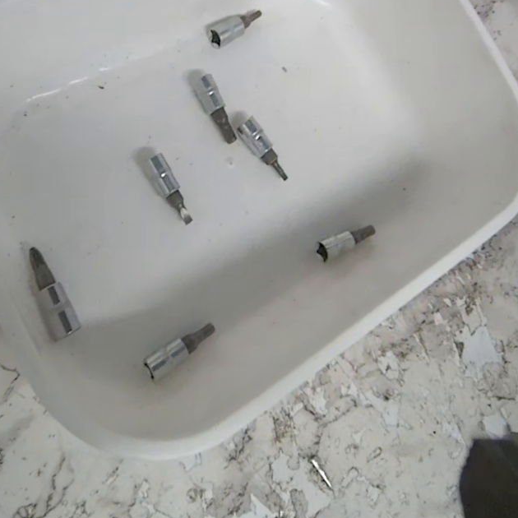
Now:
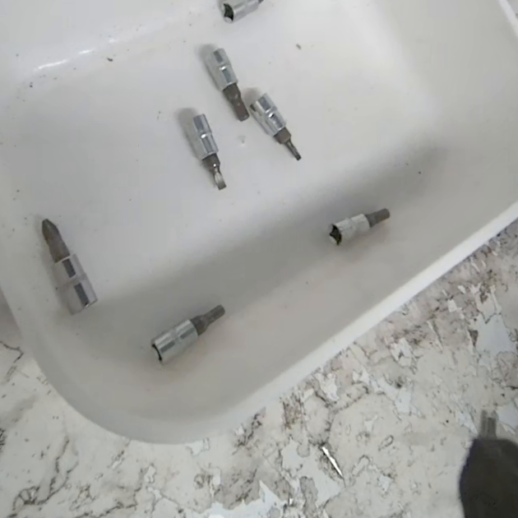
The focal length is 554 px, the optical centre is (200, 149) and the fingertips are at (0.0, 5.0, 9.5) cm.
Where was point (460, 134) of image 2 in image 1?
[442, 151]
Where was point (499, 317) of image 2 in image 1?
[484, 329]
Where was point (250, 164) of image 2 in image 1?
[237, 185]
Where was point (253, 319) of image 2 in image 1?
[242, 336]
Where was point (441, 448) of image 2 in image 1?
[428, 459]
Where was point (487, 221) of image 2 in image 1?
[468, 235]
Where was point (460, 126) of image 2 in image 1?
[441, 143]
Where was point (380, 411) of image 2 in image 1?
[369, 424]
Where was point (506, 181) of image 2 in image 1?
[486, 196]
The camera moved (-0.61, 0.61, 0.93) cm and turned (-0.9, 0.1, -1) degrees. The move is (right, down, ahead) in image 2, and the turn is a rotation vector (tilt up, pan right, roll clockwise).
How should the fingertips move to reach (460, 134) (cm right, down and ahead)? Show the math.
Same point in image 1: (442, 151)
Lens distortion: small
With the camera's turn undone = (442, 151) rotated by (0.9, -0.1, 1) degrees = (441, 147)
Parallax in x = 441 - 460 = -19 px
Pixels from centre = 441 - 200 = 241 px
Depth = (focal length * move right - pixels from centre * move ahead) / parallax = (554 * (-0.61) - 241 * 0.93) / (-19) = (-337.94 - 224.13) / (-19) = -562.07 / (-19) = 29.6 cm
Right of the camera = (x - centre x) * depth / focal length = (460 - 200) * 29.6 / 554 = 13.9 cm
Down from the camera = (y - centre y) * depth / focal length = (134 - 149) * 29.6 / 554 = -0.8 cm
From the fingertips = (right, down, depth) - fingertips = (13.9, -0.8, 29.6) - (0.0, 5.0, 9.5) = (13.9, -5.8, 20.1) cm
Between the fingers? no
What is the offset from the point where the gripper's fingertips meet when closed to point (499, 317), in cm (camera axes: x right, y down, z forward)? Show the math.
Same point in image 1: (484, 329)
Lens distortion: small
With the camera's turn undone = (484, 329) rotated by (0.9, -0.1, 1) degrees = (478, 324)
Parallax in x = 478 - 499 = -21 px
Pixels from centre = 478 - 200 = 278 px
Depth = (focal length * move right - pixels from centre * move ahead) / parallax = (554 * (-0.61) - 278 * 0.93) / (-21) = (-337.94 - 258.54) / (-21) = -596.48 / (-21) = 28.4 cm
Right of the camera: about 15.3 cm
Down from the camera: about 8.0 cm
From the fingertips = (right, down, depth) - fingertips = (15.3, 8.0, 28.4) - (0.0, 5.0, 9.5) = (15.3, 3.0, 18.9) cm
Between the fingers? no
